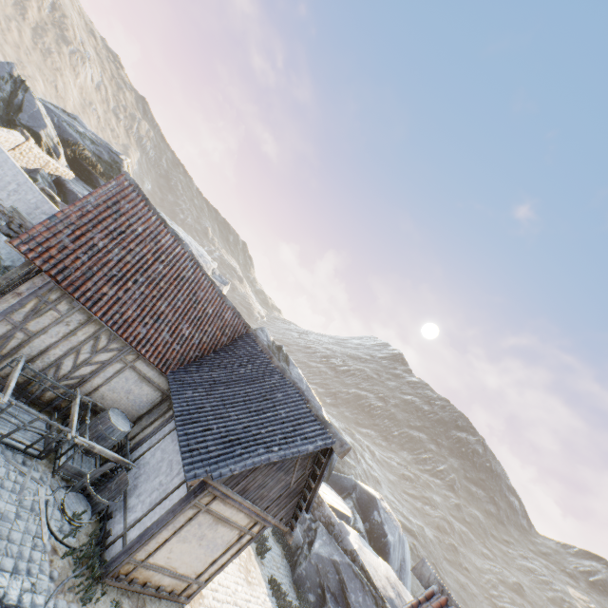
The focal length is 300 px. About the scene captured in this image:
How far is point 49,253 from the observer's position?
25.3 ft

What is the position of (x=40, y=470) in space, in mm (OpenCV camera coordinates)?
(-6399, 4047, 7379)

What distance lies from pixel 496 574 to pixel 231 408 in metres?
71.1

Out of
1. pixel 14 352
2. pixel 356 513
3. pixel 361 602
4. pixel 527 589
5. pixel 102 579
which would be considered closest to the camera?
pixel 102 579

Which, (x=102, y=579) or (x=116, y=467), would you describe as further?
(x=116, y=467)

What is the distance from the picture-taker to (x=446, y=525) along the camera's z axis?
56125mm

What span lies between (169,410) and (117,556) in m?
3.83

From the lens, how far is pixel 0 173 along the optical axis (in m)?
11.4

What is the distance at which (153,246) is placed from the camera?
34.5 feet

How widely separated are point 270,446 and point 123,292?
20.7 feet

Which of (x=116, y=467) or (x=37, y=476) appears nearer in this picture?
(x=37, y=476)

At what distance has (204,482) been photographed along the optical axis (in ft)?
24.2

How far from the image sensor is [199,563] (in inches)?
320

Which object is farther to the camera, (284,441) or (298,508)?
(298,508)

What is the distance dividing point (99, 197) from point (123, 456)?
313 inches

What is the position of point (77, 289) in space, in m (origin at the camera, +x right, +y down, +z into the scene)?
(-6.07, -0.39, 8.14)

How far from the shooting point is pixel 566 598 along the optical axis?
190 ft

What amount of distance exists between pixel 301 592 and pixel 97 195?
18832 millimetres

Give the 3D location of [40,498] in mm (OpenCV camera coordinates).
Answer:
(-5935, 4374, 6844)

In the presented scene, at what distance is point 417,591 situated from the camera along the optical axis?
33.3 m

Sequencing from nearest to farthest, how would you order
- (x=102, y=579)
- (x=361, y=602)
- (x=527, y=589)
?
(x=102, y=579) → (x=361, y=602) → (x=527, y=589)

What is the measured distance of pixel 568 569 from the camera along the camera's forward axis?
71188 millimetres

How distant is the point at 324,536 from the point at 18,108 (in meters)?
30.5
